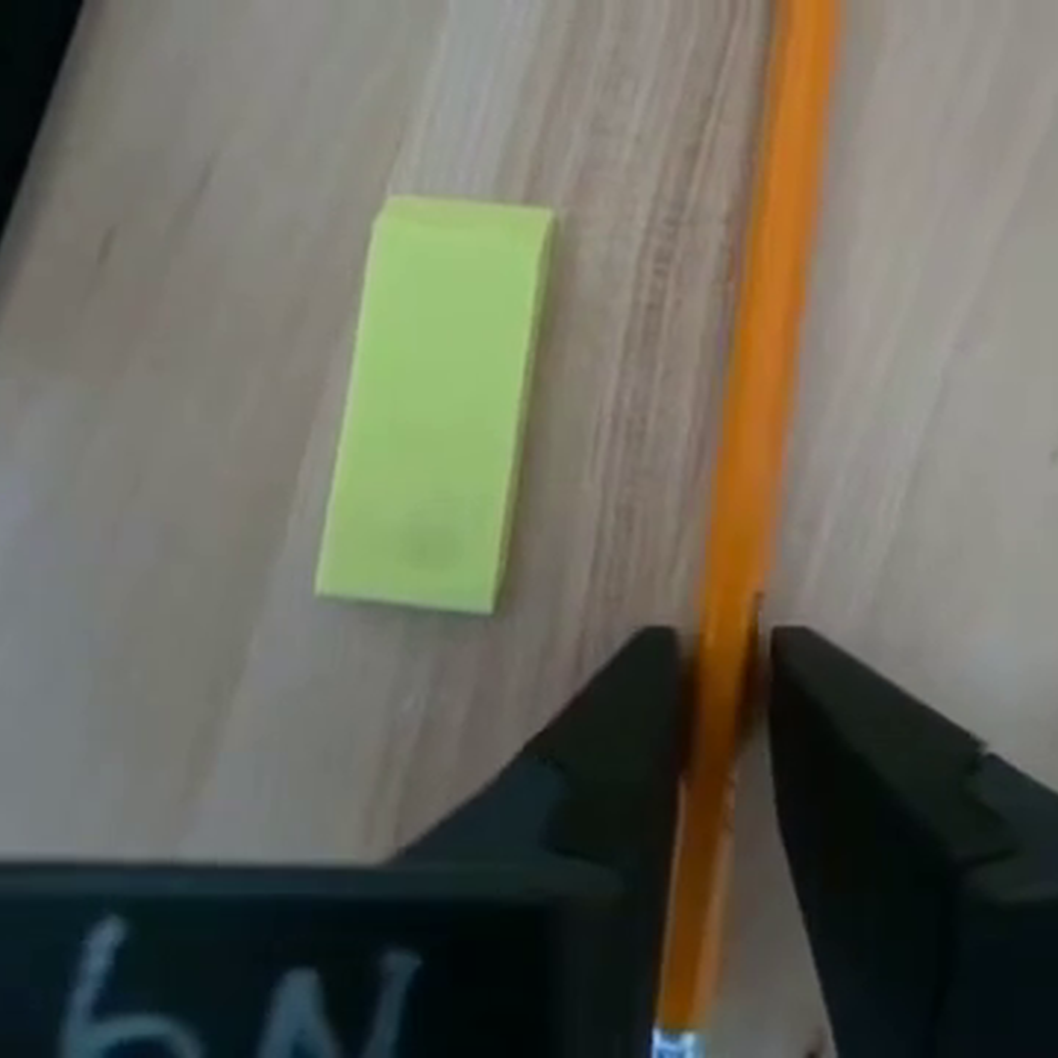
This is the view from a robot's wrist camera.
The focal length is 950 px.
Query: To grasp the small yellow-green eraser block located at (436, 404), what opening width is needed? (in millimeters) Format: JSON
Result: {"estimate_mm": 19}
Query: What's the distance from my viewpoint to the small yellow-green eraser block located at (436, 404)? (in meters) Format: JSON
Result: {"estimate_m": 0.100}
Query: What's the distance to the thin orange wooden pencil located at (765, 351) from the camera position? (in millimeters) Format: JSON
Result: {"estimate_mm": 101}
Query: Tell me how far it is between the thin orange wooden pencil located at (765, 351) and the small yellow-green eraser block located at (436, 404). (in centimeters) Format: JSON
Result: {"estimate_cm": 3.5}
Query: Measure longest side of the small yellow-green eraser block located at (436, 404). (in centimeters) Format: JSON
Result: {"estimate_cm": 4.4}
